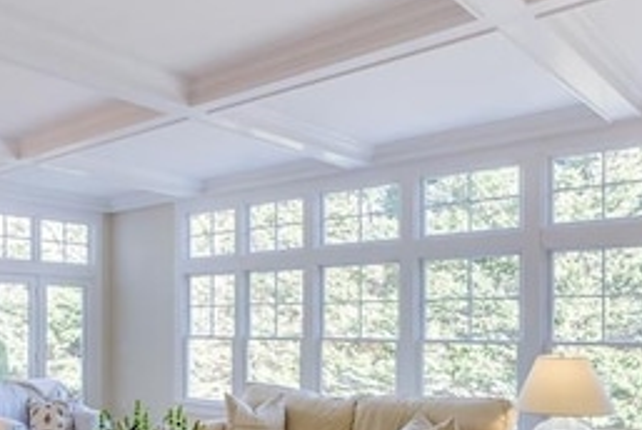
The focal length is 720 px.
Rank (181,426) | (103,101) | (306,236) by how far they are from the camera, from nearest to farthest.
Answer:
(181,426) → (103,101) → (306,236)

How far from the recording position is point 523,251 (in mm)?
5873

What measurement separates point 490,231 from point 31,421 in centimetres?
380

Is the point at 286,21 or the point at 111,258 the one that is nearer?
the point at 286,21

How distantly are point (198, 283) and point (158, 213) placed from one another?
0.89 m

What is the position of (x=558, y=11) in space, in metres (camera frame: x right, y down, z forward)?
(0.96, -0.84, 3.69)

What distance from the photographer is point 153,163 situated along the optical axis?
6.58m

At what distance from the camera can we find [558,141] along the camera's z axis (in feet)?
19.3

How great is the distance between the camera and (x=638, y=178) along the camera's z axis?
5661 millimetres

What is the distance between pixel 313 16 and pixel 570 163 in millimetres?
2832

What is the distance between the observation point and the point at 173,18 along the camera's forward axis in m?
3.63

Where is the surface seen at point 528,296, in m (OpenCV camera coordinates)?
(1.44, 0.64, 5.81)

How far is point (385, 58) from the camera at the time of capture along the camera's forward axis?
13.1 feet

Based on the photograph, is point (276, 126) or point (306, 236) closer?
point (276, 126)

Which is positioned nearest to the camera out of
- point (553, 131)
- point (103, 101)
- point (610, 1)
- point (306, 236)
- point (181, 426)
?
point (181, 426)

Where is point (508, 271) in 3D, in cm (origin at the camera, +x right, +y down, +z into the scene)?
(133, 47, 596)

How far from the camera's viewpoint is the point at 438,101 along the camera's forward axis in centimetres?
532

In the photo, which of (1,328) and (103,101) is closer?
(103,101)

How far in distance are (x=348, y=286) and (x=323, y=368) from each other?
775 millimetres

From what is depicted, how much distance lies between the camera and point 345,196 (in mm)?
6730

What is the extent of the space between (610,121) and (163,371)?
4.47 metres

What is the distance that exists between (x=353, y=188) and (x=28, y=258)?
10.7ft

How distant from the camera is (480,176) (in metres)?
6.17
